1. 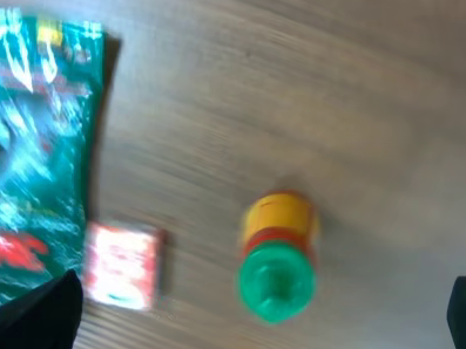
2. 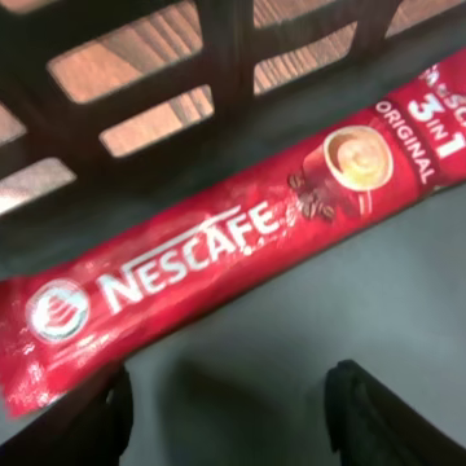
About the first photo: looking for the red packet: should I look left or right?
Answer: Left
